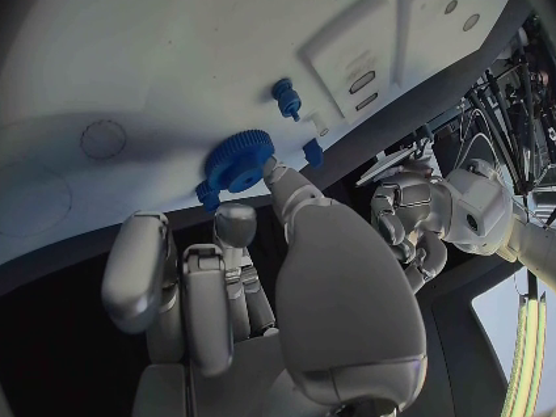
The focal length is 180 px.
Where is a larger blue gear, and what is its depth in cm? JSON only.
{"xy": [238, 163], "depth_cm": 12.5}
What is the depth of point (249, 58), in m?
0.07
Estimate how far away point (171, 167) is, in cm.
10.2
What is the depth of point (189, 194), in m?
0.15
